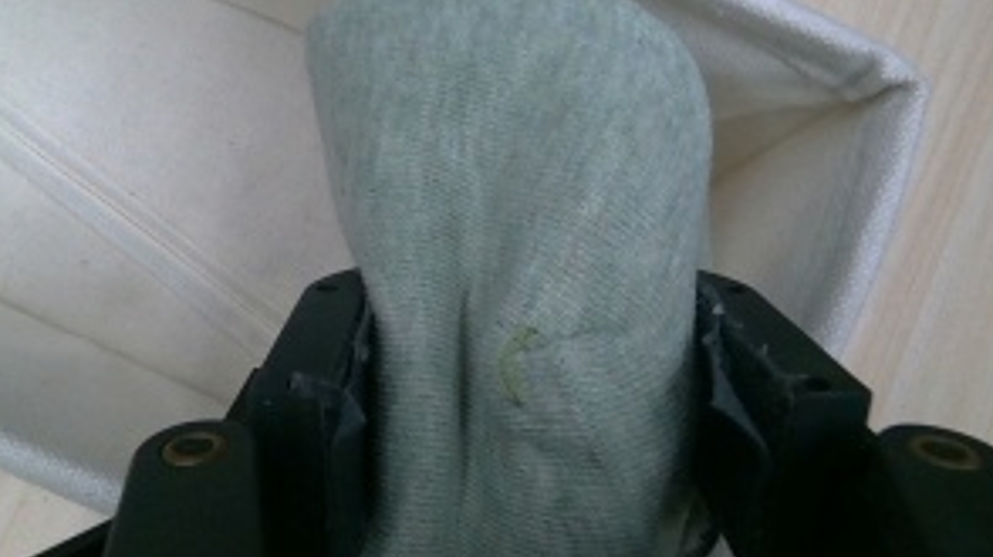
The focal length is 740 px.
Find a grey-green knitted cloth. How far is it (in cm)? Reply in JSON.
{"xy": [511, 99], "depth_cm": 8.8}
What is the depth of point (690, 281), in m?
0.089
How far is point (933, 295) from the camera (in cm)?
20.8
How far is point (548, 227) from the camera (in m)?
0.084
